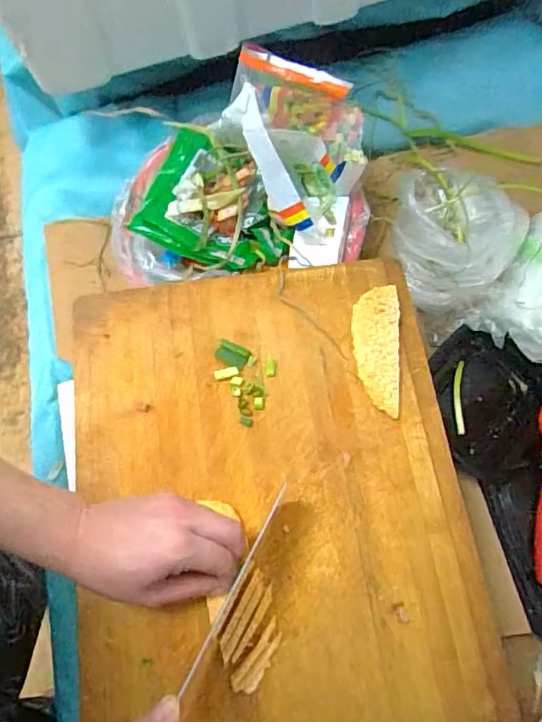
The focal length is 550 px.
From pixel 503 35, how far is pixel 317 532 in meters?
0.779

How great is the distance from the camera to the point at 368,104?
0.767m

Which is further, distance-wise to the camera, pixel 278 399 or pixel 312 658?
pixel 278 399

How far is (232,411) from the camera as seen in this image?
0.521 m

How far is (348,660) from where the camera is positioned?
450 millimetres

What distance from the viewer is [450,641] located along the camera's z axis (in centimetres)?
44.9

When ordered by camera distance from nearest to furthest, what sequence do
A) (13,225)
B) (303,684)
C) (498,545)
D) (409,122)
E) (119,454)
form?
(303,684) < (119,454) < (498,545) < (409,122) < (13,225)

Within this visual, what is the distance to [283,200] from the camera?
61.6 centimetres

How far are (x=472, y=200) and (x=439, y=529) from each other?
1.417 ft

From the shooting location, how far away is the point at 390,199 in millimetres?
755

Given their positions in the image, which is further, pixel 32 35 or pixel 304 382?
pixel 32 35

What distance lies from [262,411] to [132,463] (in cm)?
12.8

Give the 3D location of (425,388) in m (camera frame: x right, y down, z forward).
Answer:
(0.147, 0.026, 0.527)

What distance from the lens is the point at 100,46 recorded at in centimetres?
64.3

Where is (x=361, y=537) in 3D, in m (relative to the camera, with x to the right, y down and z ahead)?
(0.079, 0.154, 0.483)

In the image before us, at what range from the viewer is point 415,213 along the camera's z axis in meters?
0.652

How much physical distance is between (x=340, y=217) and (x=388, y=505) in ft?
1.087

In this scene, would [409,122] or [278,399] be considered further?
[409,122]

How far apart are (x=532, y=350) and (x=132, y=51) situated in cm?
59.7

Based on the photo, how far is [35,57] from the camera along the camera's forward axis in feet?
2.102

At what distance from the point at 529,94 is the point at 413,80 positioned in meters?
0.166

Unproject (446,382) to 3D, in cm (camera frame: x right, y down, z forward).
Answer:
(20.4, 2.5, 64.5)

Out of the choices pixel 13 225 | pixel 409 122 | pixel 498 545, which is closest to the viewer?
pixel 498 545
